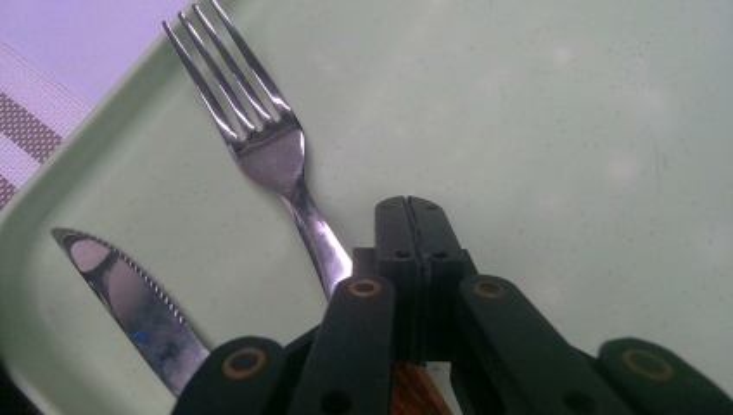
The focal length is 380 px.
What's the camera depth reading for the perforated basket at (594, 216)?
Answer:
Perforated basket not visible.
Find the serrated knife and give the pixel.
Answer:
(130, 303)
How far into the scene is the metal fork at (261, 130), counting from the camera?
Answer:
12.5 centimeters.
